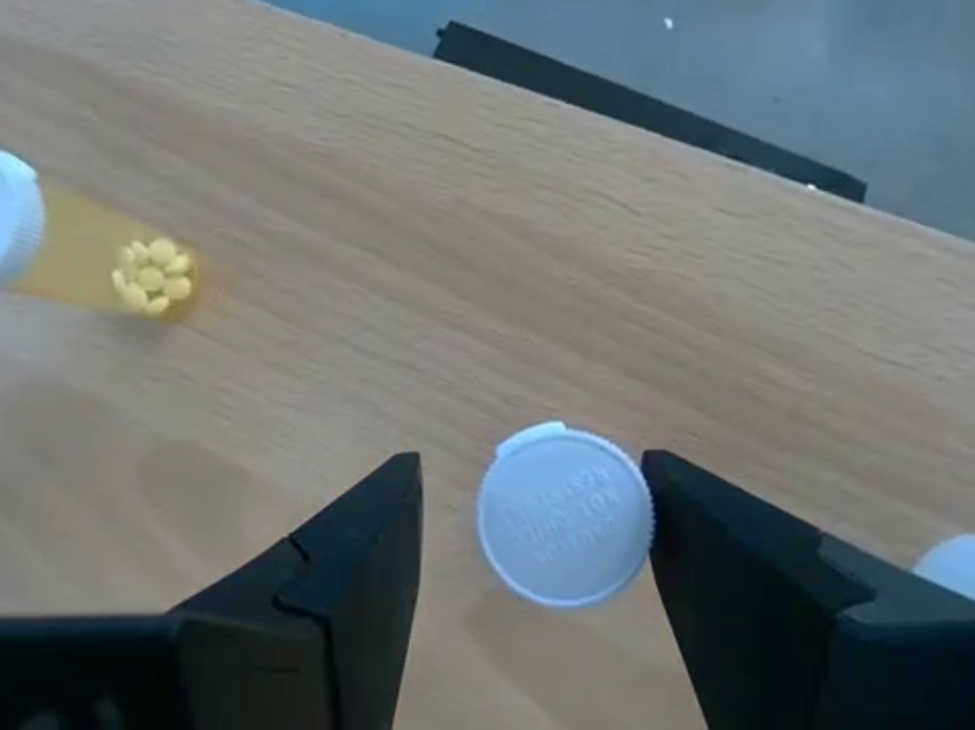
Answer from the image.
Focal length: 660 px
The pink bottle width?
2.6 cm

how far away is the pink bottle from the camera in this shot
9.6 cm

